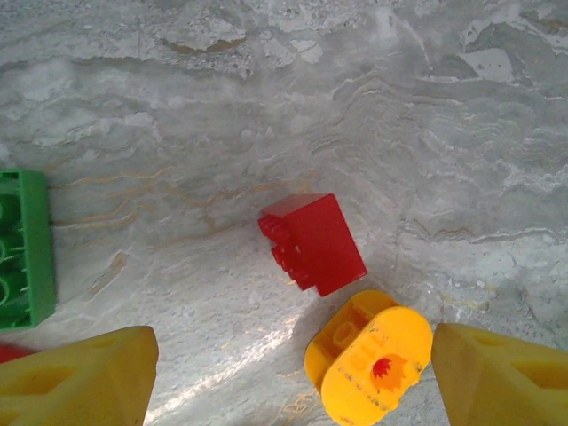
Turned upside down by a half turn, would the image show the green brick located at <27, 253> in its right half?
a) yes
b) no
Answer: a
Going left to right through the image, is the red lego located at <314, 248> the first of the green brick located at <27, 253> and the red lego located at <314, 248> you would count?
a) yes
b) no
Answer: b
